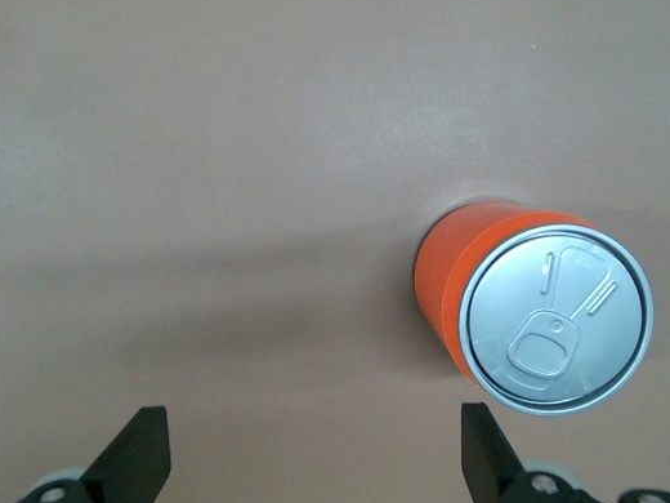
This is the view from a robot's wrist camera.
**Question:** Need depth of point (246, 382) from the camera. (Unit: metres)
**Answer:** 0.643 metres

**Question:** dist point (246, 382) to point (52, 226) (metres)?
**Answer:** 0.307 metres

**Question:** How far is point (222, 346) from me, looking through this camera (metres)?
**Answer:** 0.636 metres

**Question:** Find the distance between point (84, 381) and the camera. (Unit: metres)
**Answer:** 0.645 metres

